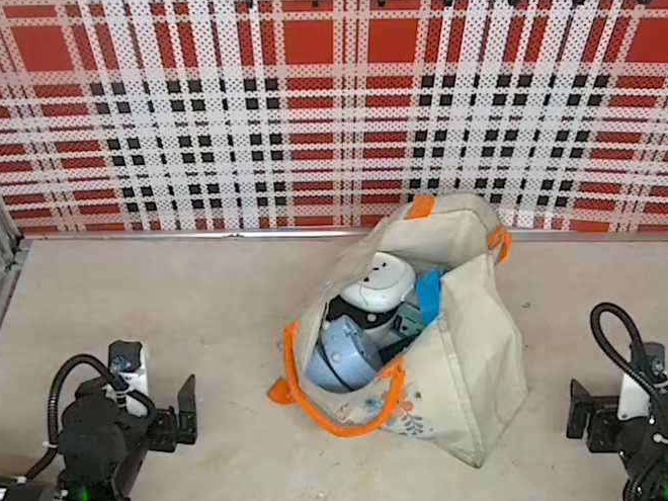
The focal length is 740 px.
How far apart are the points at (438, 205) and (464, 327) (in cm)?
17.8
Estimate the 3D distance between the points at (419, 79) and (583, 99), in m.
0.25
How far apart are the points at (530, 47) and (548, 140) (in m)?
0.17
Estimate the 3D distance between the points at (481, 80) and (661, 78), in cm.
25.4
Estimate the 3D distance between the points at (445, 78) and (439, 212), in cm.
21.2
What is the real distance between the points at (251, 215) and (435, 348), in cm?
52.6
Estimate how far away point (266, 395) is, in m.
1.04
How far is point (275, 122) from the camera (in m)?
1.12
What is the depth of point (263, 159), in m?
1.18
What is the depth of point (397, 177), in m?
1.21
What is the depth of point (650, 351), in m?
0.81
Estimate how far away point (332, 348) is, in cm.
91.3
